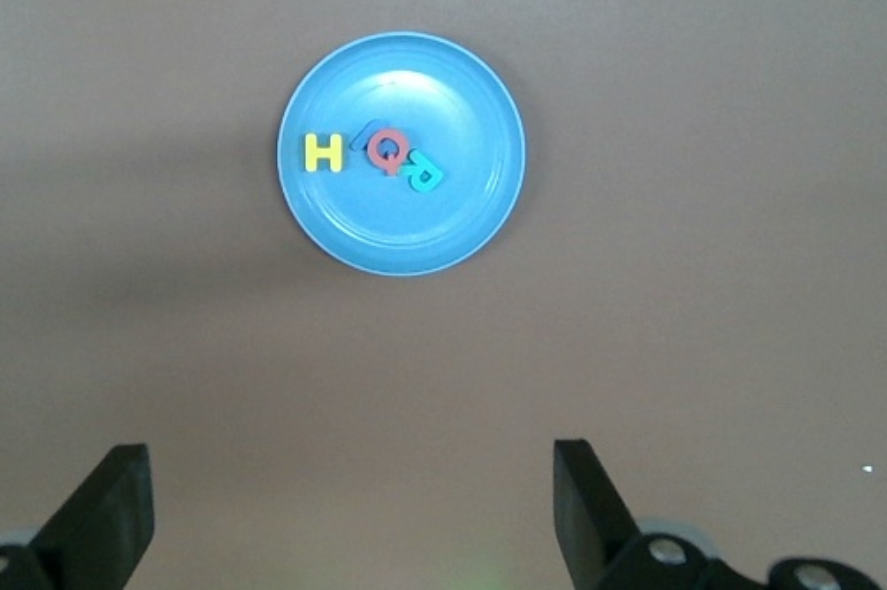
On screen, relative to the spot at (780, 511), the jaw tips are higher.
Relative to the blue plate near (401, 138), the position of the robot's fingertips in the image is lower.
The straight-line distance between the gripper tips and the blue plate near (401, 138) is 16 inches.
